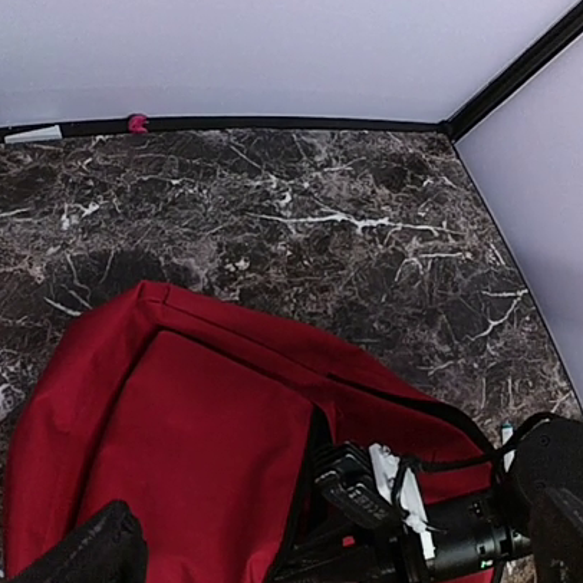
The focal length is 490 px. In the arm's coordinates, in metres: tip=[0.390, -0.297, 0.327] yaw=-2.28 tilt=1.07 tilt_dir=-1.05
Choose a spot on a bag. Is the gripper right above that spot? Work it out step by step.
Bag: at (184, 405)
Where the gripper would land: (124, 524)
Gap right in the image ≈ 0.028 m
Gap up in the image ≈ 0.093 m
Image right, in the arm's axes = (cos(yaw), sin(yaw)) = (cos(-2.28), sin(-2.28)) = (-0.651, -0.759)
Image up, in the arm's axes = (-sin(yaw), cos(yaw)) = (0.759, -0.651)
Move = gap right × image right + gap up × image up = 0.028 × (-0.651, -0.759) + 0.093 × (0.759, -0.651) = (0.052, -0.082) m
New position = tip + move = (0.390, -0.297) + (0.052, -0.082) = (0.442, -0.379) m
Distance to move = √(0.052² + (-0.082)²) = 0.097 m
Lined up (within 0.02 m)? 0.097 ≥ 0.02, so no
